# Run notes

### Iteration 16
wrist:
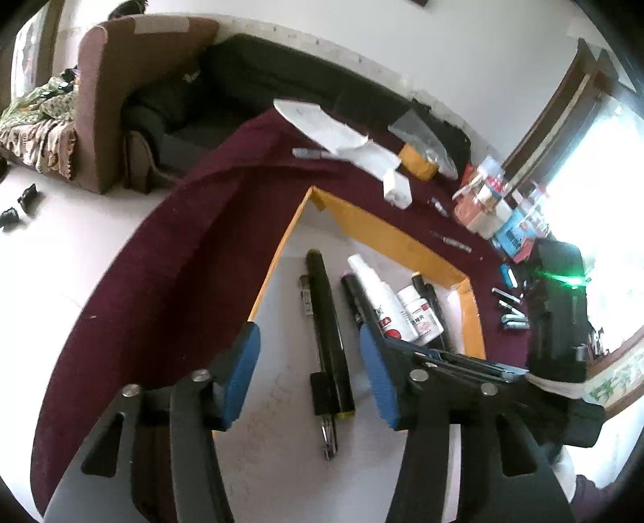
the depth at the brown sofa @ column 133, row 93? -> Around 70.4 centimetres
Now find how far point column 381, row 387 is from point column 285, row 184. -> Around 25.2 centimetres
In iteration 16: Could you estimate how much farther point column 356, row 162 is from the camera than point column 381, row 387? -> Around 32.9 centimetres

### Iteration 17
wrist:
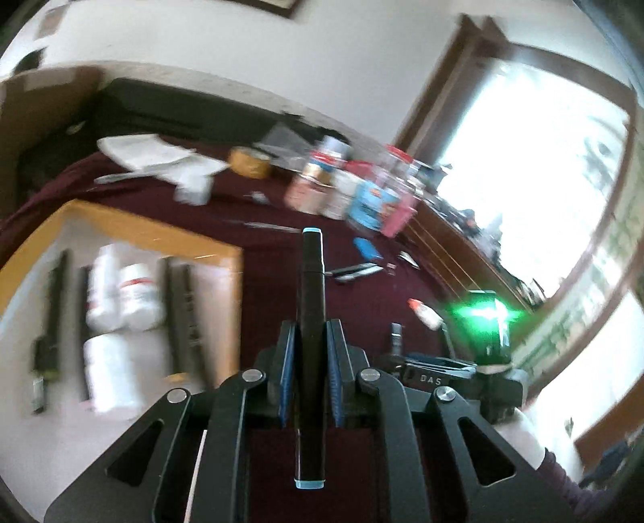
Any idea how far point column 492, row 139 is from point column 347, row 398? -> Around 175.3 centimetres
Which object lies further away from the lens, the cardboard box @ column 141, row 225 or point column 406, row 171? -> Point column 406, row 171
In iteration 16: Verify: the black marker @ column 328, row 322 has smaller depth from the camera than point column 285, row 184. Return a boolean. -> True
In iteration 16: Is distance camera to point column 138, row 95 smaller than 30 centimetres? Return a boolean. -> False
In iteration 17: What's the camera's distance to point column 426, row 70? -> Around 128.9 centimetres
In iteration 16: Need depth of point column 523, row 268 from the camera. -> Around 55.3 centimetres
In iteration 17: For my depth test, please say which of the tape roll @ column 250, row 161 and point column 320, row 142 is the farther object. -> Point column 320, row 142
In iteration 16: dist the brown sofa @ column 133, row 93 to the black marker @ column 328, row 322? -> Around 127.4 centimetres
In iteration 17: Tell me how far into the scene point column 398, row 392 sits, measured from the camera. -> Around 6.5 centimetres
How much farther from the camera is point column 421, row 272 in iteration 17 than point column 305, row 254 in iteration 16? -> 35.9 centimetres
